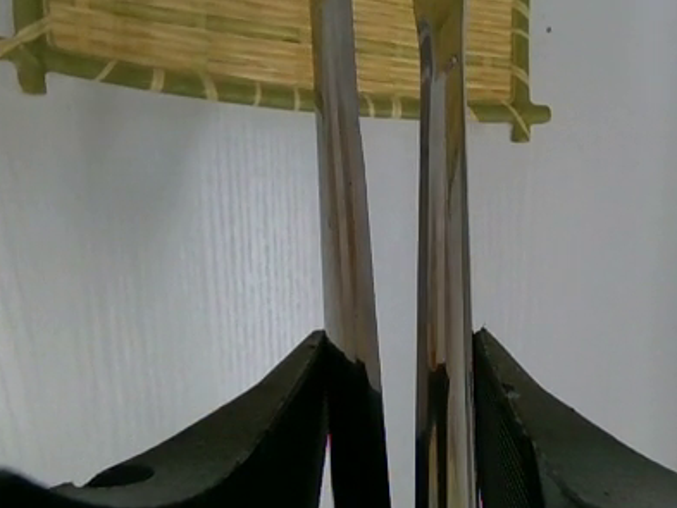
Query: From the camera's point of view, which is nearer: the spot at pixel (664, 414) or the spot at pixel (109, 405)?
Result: The spot at pixel (109, 405)
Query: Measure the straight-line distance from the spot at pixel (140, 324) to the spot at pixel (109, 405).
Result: About 36 millimeters
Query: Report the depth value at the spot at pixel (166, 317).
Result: About 288 millimeters
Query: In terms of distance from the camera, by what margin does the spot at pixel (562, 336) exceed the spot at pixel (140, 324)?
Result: About 78 millimeters
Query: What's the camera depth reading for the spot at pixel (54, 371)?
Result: About 277 millimeters
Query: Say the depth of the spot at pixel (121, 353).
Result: About 284 millimeters
